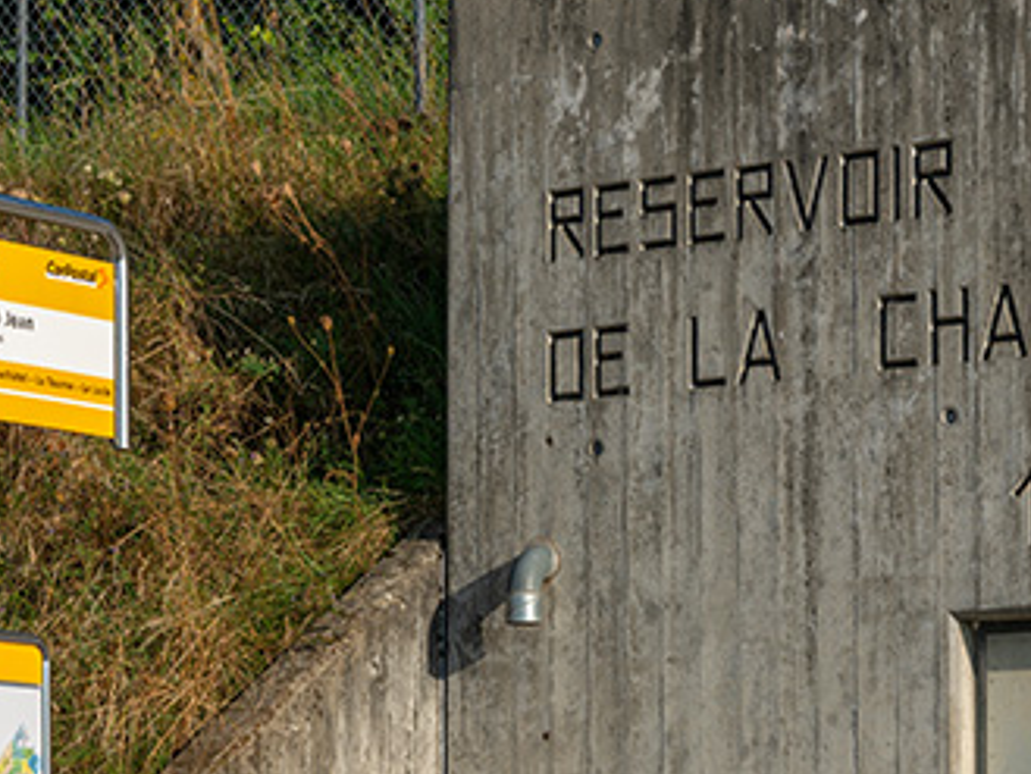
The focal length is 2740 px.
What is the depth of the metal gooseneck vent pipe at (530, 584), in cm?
1027.3
